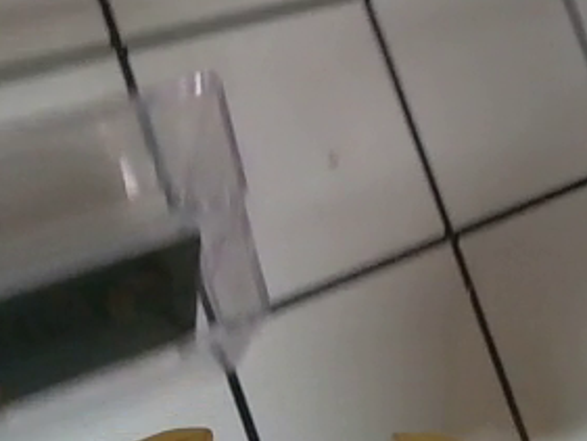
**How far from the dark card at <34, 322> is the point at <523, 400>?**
Straight line: 7.6 inches.

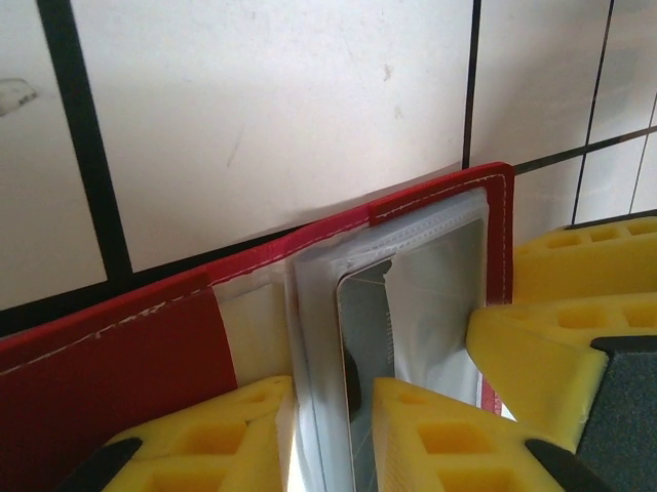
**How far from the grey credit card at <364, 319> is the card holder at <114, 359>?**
Straight line: 2.0 inches.

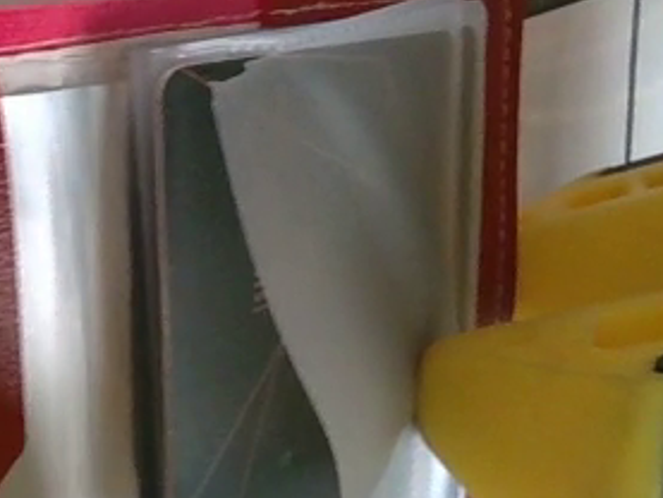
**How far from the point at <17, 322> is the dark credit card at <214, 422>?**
Straight line: 1.0 inches.

